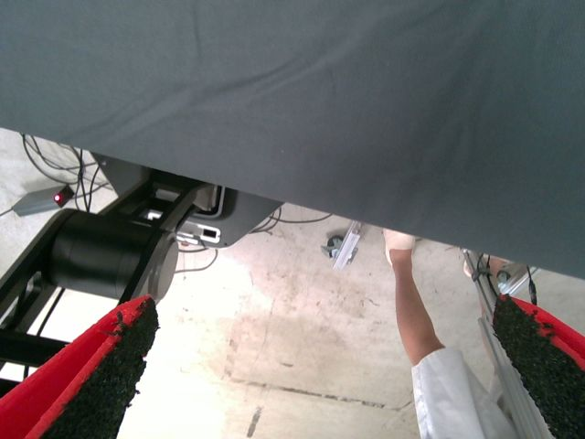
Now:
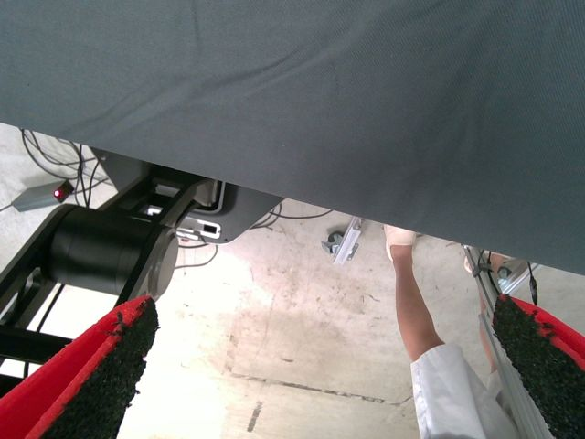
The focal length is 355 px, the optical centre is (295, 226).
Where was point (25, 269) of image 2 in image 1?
[25, 273]
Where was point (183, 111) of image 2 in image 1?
[184, 117]
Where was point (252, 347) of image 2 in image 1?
[252, 351]
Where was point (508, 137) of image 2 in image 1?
[503, 142]
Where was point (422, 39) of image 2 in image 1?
[417, 48]
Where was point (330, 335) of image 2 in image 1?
[330, 339]
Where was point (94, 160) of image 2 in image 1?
[95, 165]
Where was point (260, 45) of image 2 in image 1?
[259, 53]
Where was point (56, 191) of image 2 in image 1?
[56, 196]
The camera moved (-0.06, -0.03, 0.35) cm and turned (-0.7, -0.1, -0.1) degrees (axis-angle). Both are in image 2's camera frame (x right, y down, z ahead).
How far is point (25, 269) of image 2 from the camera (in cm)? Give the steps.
In image 1: (25, 273)
Lens distortion: small
Corrected for the turn = (25, 273) rotated by (0.7, 0.1, 0.1) degrees = (26, 268)
Parallax in x = 26 − 25 = 1 px, too small to triangulate
Depth ≈ 43.6 cm
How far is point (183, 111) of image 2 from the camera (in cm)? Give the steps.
In image 1: (184, 117)
Lens distortion: small
Corrected for the turn = (184, 117) rotated by (0.7, 0.1, 0.1) degrees = (184, 112)
Parallax in x = 184 − 183 = 1 px, too small to triangulate
Depth ≈ 21.2 cm
